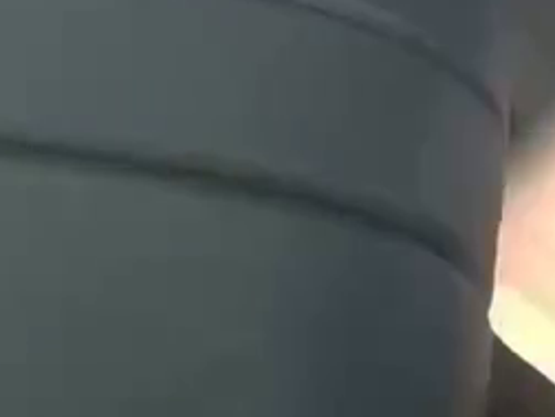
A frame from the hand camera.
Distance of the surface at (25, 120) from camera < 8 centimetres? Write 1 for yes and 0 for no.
1
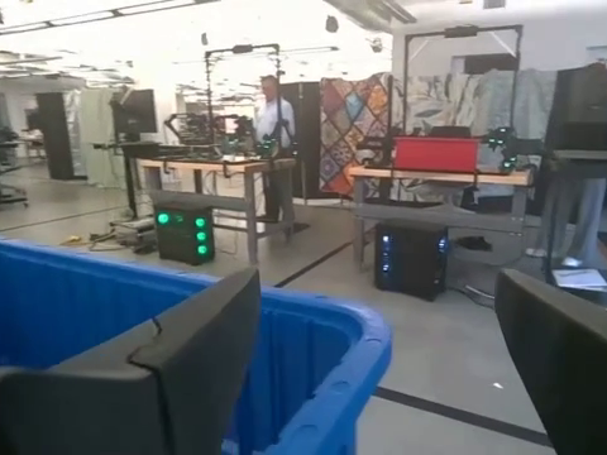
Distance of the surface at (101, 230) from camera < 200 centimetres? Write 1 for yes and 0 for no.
0
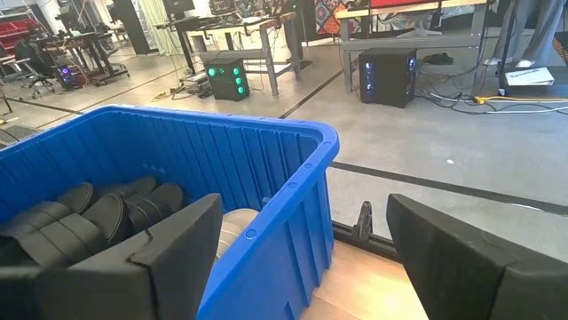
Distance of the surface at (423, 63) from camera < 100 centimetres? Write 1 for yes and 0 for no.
0
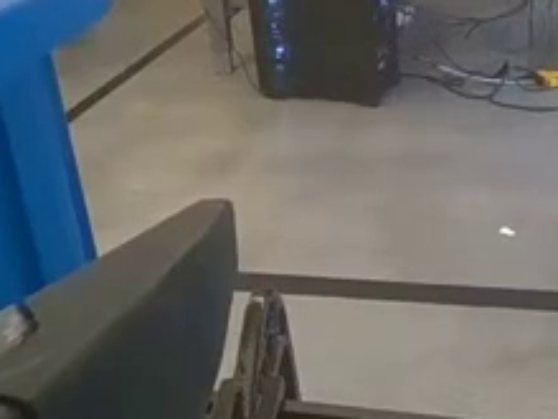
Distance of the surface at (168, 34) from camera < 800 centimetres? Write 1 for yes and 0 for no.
1
